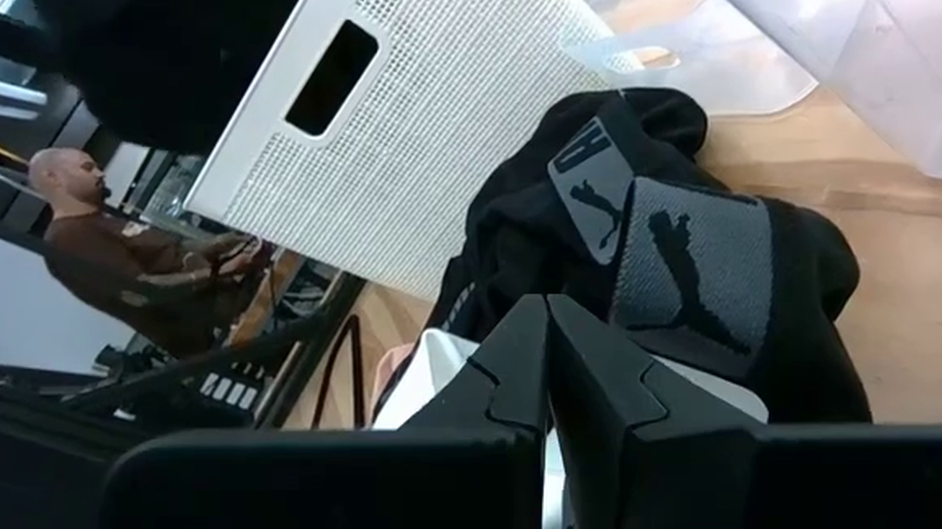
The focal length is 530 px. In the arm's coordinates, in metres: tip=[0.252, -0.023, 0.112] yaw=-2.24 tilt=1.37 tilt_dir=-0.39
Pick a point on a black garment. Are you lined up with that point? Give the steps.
Black garment: pixel (671, 252)
Where the gripper would land if lowered vertically: (877, 490)
Error right in the picture ≈ 0.024 m (as if seen from straight overhead; perspective puts the point's pixel left of the landing spot)
Error up in the picture ≈ 0.010 m
Picture right, in the arm's axes = (cos(yaw), sin(yaw)) = (cos(-2.24), sin(-2.24)) = (-0.620, -0.784)
Picture up, in the arm's axes = (-sin(yaw), cos(yaw)) = (0.784, -0.620)
Move = error right · picture right + error up · picture up = 0.024 · (-0.620, -0.784) + 0.010 · (0.784, -0.620) = (-0.007, -0.025) m
Target = tip + move = (0.252, -0.023) + (-0.007, -0.025) = (0.245, -0.048) m
Distance to move = √((-0.007)² + (-0.025)²) = 0.026 m
Lined up (within 0.02 m)? 0.026 ≥ 0.02, so no
